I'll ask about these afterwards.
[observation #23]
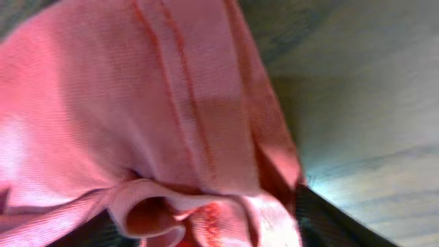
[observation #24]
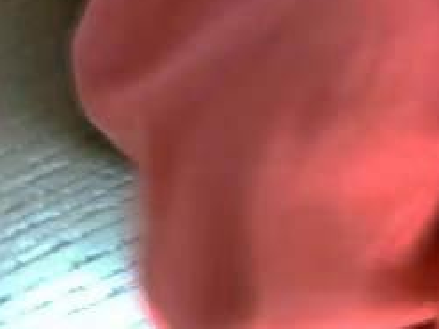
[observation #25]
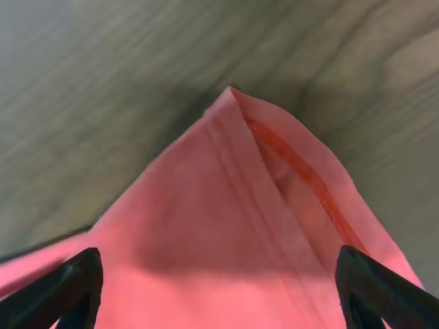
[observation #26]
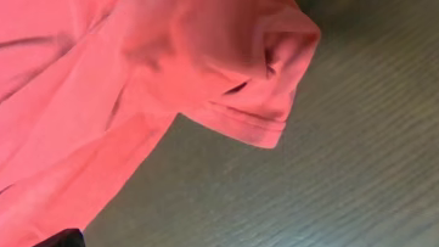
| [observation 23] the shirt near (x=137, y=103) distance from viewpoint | 7.5 cm. |
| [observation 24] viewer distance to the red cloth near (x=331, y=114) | 11.8 cm. |
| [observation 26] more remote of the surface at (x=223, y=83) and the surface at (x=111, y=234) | The surface at (x=111, y=234). |
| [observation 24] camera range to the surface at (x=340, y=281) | 12.1 cm. |
